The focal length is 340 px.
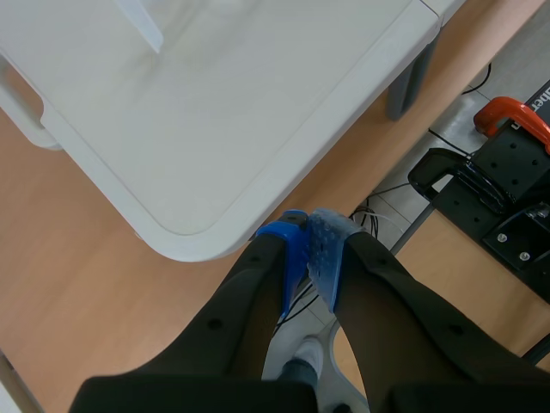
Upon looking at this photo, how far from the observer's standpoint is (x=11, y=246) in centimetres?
60.1

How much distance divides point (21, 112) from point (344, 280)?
14.39 inches

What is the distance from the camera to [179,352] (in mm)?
62

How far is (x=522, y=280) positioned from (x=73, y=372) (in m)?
0.674

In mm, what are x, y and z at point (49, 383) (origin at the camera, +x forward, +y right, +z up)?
(569, -389, -290)

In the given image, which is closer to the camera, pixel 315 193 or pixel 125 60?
pixel 125 60

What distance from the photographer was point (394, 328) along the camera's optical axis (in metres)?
0.078

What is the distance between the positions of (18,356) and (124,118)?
1.816ft

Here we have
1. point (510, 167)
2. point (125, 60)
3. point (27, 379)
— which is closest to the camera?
point (125, 60)

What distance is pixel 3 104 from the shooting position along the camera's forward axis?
1.085 ft

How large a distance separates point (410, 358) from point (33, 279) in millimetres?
694

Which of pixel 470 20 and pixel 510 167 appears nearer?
pixel 510 167

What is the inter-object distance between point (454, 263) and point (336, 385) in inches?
36.47

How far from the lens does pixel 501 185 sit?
39.0 centimetres

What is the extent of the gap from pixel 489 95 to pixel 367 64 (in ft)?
3.441

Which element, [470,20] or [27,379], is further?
[27,379]

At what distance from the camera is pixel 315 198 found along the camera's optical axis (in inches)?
18.65

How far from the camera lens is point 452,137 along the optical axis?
108.2 cm

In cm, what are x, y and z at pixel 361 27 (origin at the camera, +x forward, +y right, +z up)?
(24.0, 6.0, 13.3)

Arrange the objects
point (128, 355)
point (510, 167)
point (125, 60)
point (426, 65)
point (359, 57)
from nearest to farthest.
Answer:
point (359, 57), point (125, 60), point (426, 65), point (510, 167), point (128, 355)

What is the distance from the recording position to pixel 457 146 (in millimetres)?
1074

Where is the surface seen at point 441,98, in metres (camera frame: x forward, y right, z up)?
(0.436, 0.213, 0.149)

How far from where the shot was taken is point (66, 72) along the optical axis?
0.303 m
